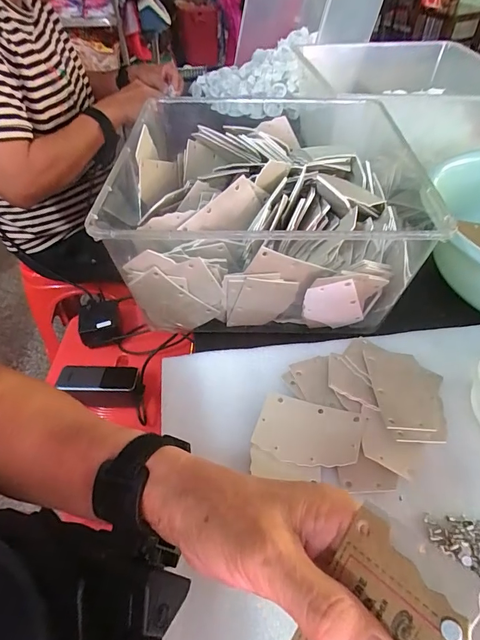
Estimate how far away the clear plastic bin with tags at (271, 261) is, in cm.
45.1
